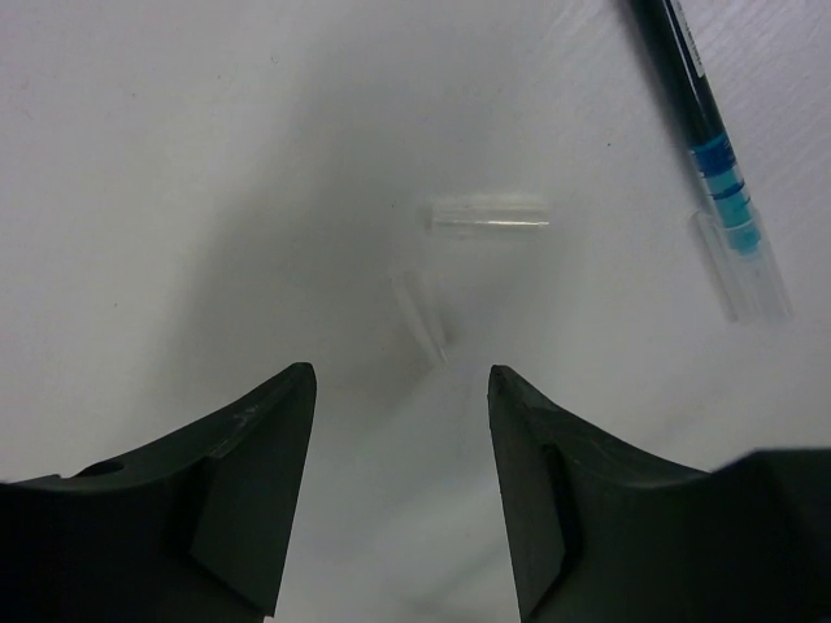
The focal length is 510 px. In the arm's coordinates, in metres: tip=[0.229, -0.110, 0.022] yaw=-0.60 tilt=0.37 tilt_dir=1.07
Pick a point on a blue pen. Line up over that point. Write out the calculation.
Blue pen: at (731, 227)
Spot straight below the gripper: (404, 332)
Gap right in the image ≈ 0.093 m
Gap up in the image ≈ 0.039 m
Image right, in the arm's axes = (cos(yaw), sin(yaw)) = (cos(-0.60), sin(-0.60)) = (0.825, -0.565)
Image up, in the arm's axes = (-sin(yaw), cos(yaw)) = (0.565, 0.825)
Move = gap right × image right + gap up × image up = 0.093 × (0.825, -0.565) + 0.039 × (0.565, 0.825) = (0.099, -0.020) m
Target = tip + move = (0.229, -0.110) + (0.099, -0.020) = (0.328, -0.130) m
Distance to move = √(0.099² + (-0.020)²) = 0.101 m
Already lined up (within 0.02 m)? 0.101 ≥ 0.02, so no
